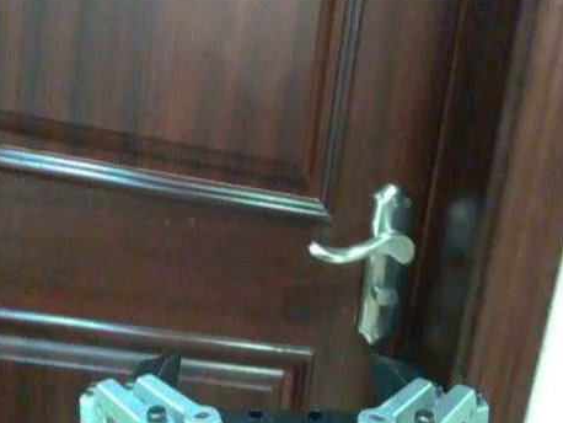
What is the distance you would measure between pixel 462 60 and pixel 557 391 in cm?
28.4

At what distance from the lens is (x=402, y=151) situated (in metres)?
0.467

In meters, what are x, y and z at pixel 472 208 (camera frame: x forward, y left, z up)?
(0.410, -0.191, 0.002)

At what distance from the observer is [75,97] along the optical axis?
407mm

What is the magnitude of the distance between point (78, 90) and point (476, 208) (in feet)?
1.366

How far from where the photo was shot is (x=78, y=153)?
41.4 cm

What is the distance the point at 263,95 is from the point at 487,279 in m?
0.263

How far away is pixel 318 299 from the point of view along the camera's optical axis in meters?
0.475

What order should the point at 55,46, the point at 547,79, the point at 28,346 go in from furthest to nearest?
the point at 28,346 > the point at 55,46 > the point at 547,79

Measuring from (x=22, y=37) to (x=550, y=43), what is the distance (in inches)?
19.64

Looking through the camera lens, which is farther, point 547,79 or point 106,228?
point 106,228

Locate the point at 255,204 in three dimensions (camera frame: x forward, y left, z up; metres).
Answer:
(0.448, 0.030, 0.006)

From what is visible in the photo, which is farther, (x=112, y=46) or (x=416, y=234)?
(x=416, y=234)

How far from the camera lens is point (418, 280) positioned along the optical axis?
476 mm

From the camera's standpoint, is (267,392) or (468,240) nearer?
(468,240)

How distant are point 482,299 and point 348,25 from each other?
0.825ft

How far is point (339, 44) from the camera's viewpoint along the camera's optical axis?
443 mm

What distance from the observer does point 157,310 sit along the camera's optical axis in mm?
446

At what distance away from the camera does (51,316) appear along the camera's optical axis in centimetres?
42.8

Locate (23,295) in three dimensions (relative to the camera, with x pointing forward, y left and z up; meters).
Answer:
(0.420, 0.287, -0.070)

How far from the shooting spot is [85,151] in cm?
41.5

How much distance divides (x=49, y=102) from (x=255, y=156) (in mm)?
221

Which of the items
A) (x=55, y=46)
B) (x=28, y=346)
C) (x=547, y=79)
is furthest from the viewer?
(x=28, y=346)
